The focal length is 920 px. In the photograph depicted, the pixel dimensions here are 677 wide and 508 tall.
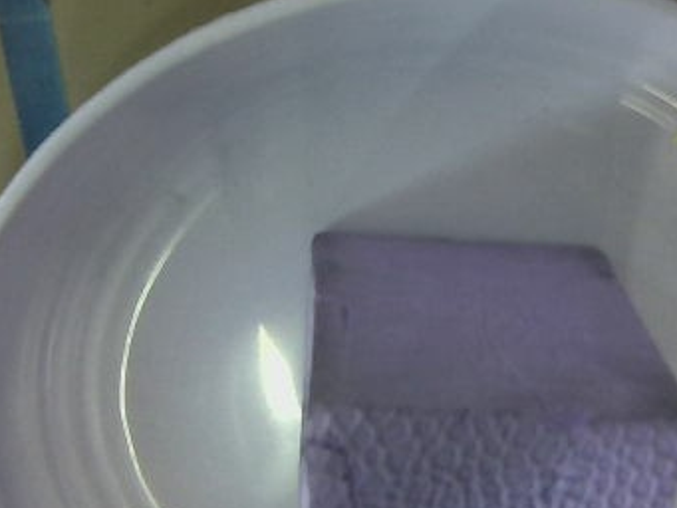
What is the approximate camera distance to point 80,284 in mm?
181

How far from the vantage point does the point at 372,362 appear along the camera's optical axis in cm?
14.4

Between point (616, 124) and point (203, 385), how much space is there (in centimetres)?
10.2

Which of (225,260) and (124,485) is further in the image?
(124,485)

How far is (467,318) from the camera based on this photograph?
159 millimetres

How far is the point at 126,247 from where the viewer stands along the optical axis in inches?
7.11

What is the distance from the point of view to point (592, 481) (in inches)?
5.41

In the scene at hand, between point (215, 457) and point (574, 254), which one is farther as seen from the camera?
point (215, 457)

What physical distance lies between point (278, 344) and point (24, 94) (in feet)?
0.234

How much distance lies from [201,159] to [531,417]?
0.078 metres

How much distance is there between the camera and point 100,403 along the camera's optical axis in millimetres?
198

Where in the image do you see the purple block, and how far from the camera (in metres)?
[487,463], 0.137 metres

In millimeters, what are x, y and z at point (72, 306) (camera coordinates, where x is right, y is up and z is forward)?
(-52, -10, 183)

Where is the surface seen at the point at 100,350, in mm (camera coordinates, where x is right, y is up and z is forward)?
(-48, -20, 192)

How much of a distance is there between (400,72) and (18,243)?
74 millimetres

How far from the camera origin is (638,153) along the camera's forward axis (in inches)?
6.91

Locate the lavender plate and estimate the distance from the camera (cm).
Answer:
[102, 324], 18.9 cm

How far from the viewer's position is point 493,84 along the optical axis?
6.64 inches

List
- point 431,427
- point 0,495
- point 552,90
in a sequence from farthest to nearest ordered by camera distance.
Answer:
1. point 0,495
2. point 552,90
3. point 431,427
